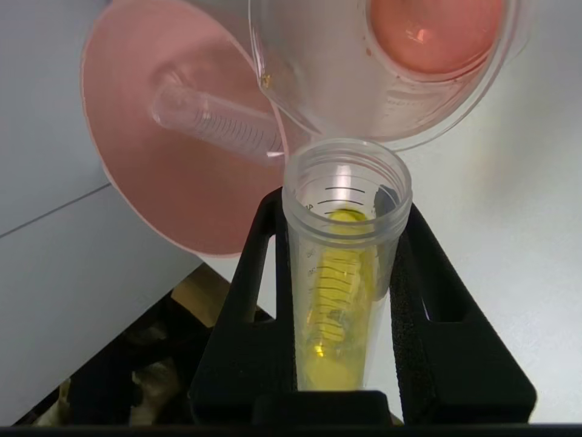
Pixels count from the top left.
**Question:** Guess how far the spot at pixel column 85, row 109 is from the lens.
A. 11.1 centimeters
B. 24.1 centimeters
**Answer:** B.

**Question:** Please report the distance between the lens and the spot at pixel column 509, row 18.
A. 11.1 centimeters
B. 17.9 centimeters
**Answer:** B.

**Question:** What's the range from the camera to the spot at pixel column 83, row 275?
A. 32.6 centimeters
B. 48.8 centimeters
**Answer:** B.

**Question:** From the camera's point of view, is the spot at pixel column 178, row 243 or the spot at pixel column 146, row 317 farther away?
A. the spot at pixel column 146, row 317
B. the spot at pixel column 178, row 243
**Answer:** A.

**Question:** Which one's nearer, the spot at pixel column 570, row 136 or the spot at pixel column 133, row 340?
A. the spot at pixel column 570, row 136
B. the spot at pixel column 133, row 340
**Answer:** A.

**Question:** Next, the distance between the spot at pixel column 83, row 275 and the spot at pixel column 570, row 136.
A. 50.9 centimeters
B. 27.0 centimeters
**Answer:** A.

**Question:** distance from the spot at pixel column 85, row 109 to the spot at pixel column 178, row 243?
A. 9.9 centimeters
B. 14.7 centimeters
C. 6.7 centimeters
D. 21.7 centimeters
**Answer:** A.

